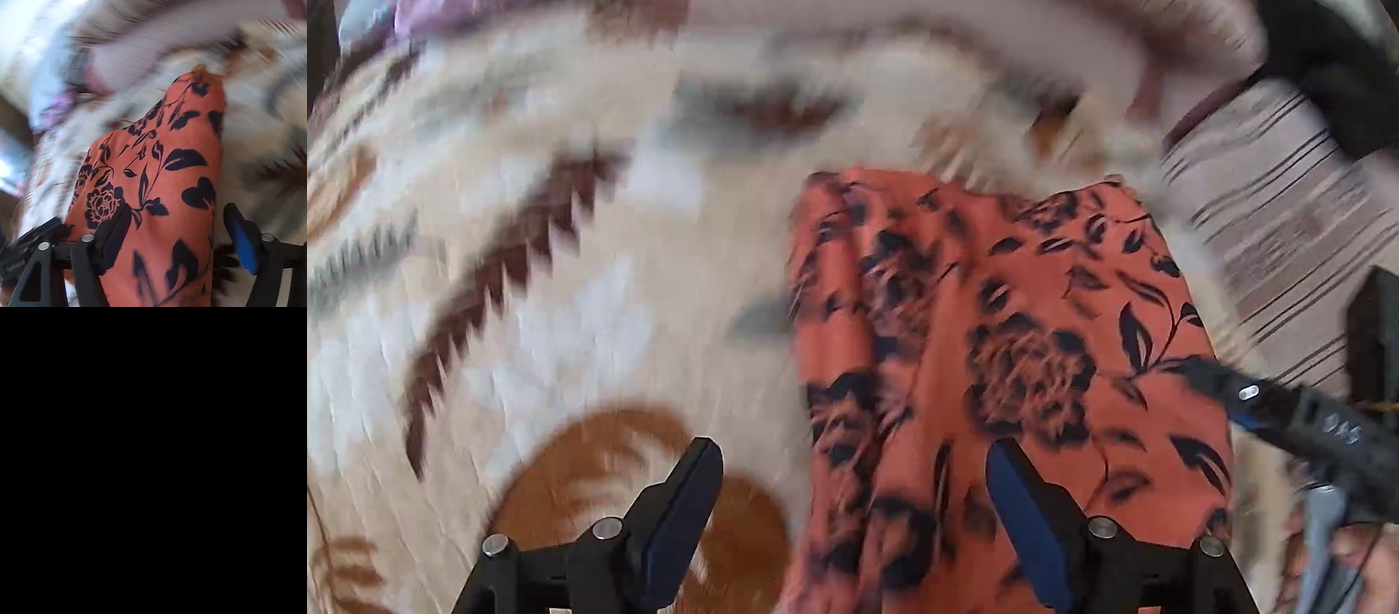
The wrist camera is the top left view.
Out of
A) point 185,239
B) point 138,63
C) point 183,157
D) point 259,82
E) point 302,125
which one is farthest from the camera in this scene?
point 138,63

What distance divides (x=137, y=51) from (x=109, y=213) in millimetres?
439

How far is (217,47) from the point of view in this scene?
0.996ft

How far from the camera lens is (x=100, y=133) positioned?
1.306 feet

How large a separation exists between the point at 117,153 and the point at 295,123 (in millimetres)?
241

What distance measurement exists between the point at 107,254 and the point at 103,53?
55.4 centimetres

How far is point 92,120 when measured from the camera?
47.1 cm

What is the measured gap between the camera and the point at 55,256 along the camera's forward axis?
0.067 meters

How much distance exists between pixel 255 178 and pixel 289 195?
0.148 ft

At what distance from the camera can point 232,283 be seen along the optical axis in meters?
0.108

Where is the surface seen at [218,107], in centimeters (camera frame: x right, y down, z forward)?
(5.6, -4.1, 13.3)

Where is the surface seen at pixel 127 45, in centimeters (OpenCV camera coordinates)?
(-8.9, -32.2, 41.2)

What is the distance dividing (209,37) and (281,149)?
344 millimetres

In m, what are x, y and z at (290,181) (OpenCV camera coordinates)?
(0.146, 0.029, 0.130)

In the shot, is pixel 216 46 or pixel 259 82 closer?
pixel 259 82

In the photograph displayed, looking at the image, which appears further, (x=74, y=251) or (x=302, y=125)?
(x=302, y=125)

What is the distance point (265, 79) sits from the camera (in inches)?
8.36

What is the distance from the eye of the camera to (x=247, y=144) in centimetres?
18.1

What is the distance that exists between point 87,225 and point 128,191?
0.251ft

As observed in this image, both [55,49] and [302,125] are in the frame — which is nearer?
[302,125]

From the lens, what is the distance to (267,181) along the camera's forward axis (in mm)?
146

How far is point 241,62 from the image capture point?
0.265 meters

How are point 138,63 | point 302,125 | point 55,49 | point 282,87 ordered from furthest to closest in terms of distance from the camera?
point 55,49 > point 138,63 > point 282,87 > point 302,125
